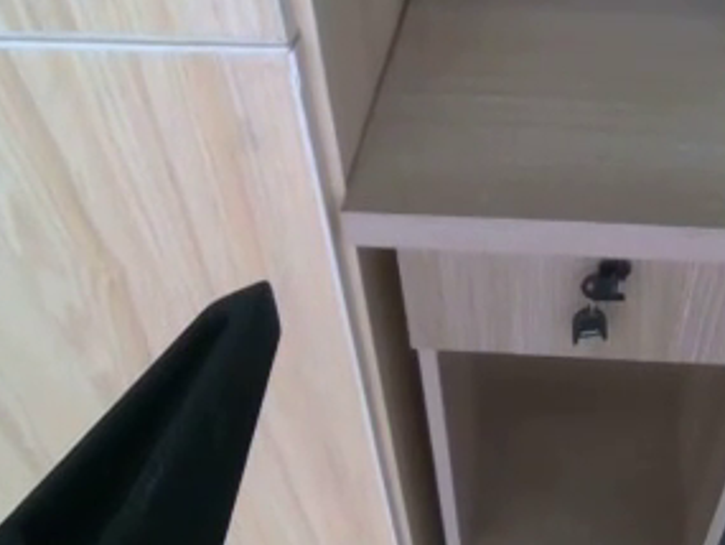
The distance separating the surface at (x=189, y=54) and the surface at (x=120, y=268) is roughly 18 cm.
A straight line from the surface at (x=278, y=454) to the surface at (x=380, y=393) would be 12 cm long.
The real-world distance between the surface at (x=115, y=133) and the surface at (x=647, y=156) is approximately 33 cm.
